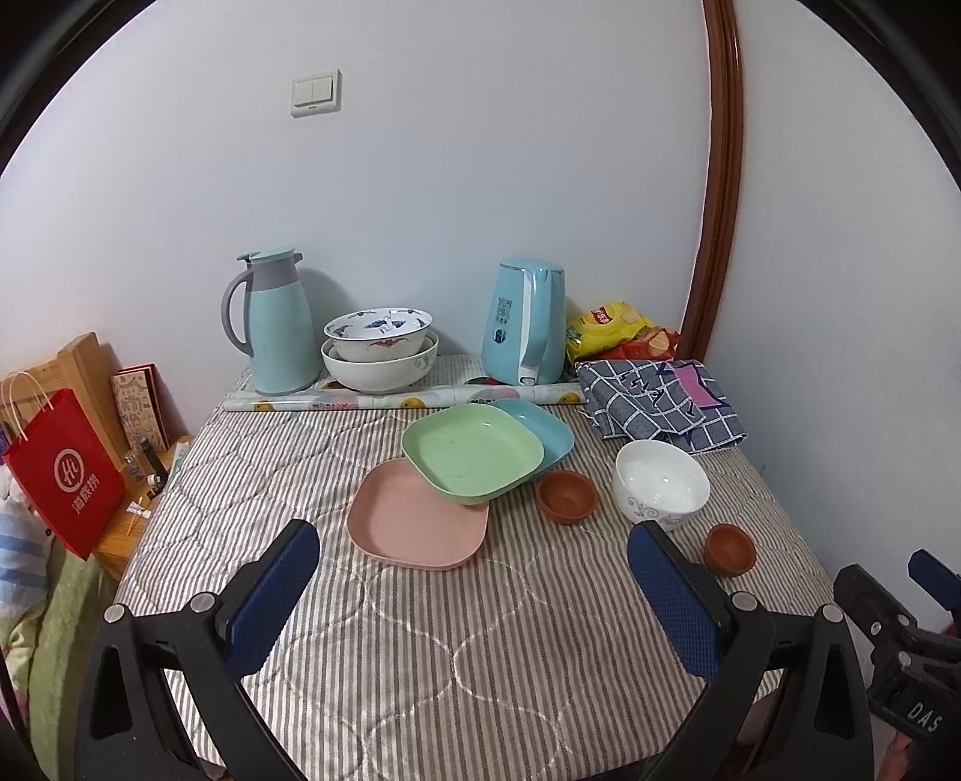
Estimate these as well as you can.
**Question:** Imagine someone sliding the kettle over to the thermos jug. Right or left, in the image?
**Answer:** Left.

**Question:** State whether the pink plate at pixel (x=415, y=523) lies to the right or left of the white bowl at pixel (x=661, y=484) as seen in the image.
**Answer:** Left.

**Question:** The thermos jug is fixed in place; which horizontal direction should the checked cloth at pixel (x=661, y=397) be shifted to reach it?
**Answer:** Left.

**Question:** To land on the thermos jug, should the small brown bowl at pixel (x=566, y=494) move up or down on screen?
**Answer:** Up.

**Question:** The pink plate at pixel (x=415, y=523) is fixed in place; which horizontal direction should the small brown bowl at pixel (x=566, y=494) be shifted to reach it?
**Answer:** Left.

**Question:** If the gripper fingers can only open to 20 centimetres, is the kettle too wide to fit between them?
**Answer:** No.

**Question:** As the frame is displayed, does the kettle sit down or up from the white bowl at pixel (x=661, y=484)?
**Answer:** Up.

